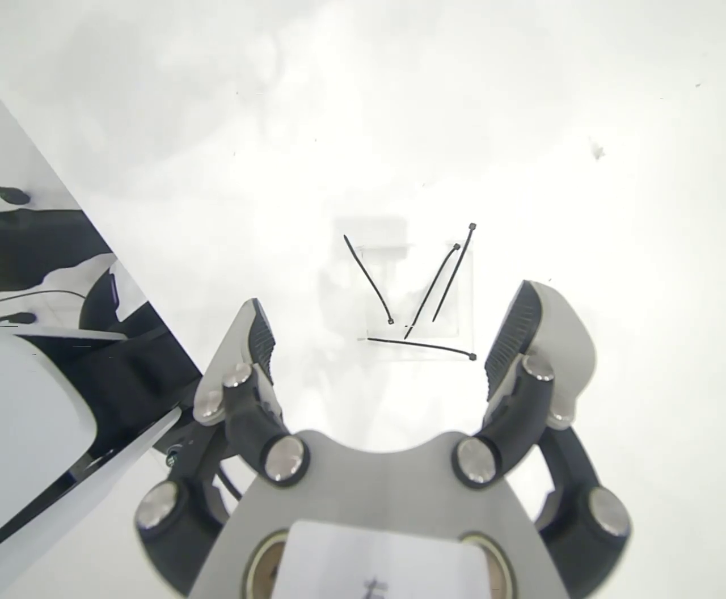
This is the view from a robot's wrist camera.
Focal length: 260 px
the surface at (x=189, y=403) or the surface at (x=523, y=15) in front = surface at (x=523, y=15)
depth to the surface at (x=125, y=379) (mm) = 481
lens-to-surface at (x=361, y=416) distance (mm) = 252
the surface at (x=361, y=416) to the surface at (x=485, y=392) straight line (mm) = 124
line length the surface at (x=466, y=224) to the surface at (x=189, y=403) (mm) = 689
viewer distance to the surface at (x=466, y=224) (mm) = 223
the surface at (x=485, y=392) distance from lens (mm) = 242
the surface at (x=667, y=269) z distance from camera (mm) = 216
